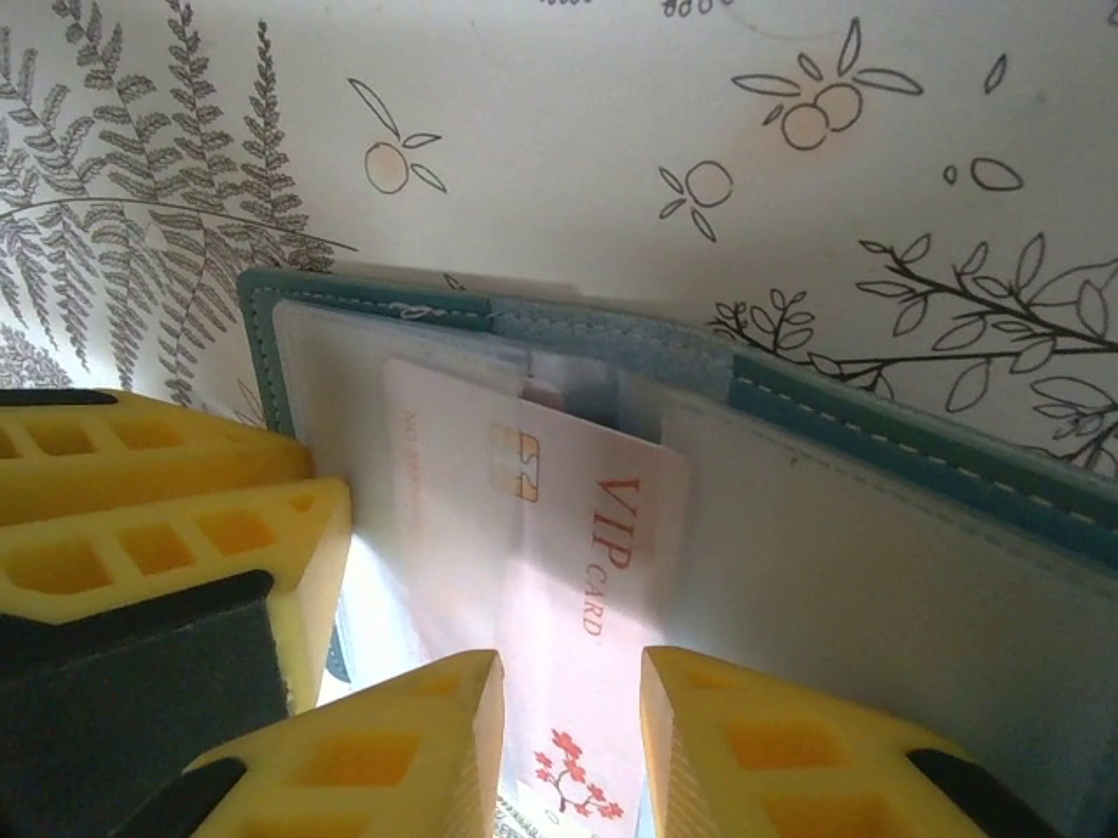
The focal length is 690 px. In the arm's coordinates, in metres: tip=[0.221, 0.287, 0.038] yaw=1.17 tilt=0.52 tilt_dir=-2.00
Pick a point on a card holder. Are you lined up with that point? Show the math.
Card holder: pixel (898, 563)
Spot straight below the gripper: (623, 607)
Offset right in the image ≈ 0.035 m
Offset up in the image ≈ 0.019 m
Image right, in the arm's axes = (cos(yaw), sin(yaw)) = (cos(1.17), sin(1.17)) = (0.390, 0.921)
Image up, in the arm's axes = (-sin(yaw), cos(yaw)) = (-0.921, 0.390)
Move = offset right × image right + offset up × image up = 0.035 × (0.390, 0.921) + 0.019 × (-0.921, 0.390) = (-0.004, 0.040) m
New position = tip + move = (0.221, 0.287) + (-0.004, 0.040) = (0.217, 0.327) m
Length of the move = √((-0.004)² + 0.040²) = 0.040 m
Lined up (within 0.02 m)? 0.040 ≥ 0.02, so no
